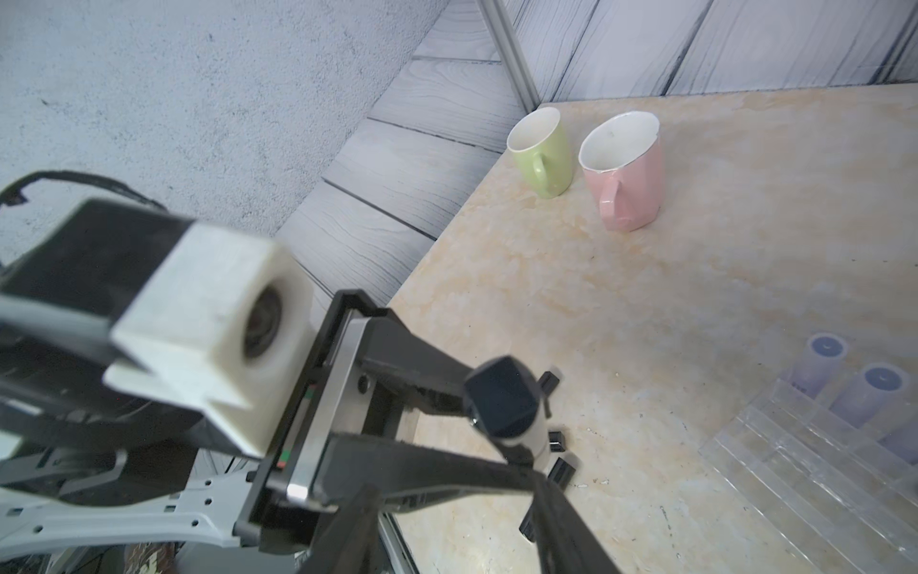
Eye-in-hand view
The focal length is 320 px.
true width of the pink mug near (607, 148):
8 centimeters
